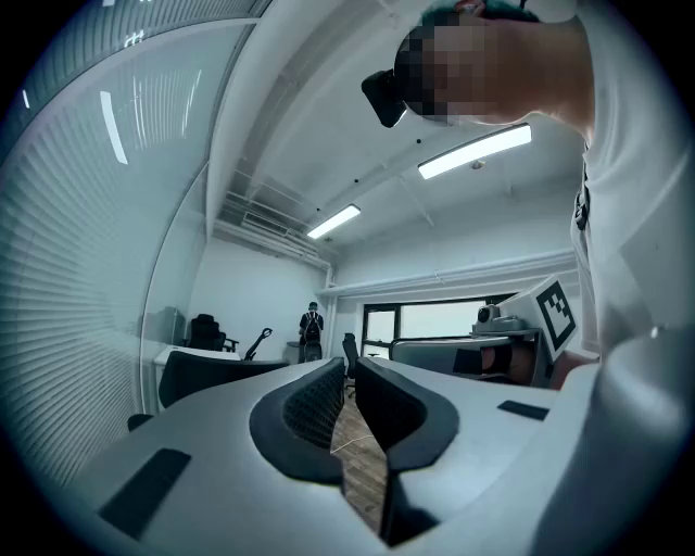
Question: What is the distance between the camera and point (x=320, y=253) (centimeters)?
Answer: Close to 443.2 cm.

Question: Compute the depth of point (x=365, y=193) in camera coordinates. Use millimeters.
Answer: That's 2711 mm.

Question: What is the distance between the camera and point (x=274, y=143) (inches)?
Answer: About 72.1 in from the camera.

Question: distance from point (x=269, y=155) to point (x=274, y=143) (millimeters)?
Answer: Around 234 mm, point to point.

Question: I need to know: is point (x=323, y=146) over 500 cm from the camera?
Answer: No

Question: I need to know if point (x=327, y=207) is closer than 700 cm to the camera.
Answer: Yes

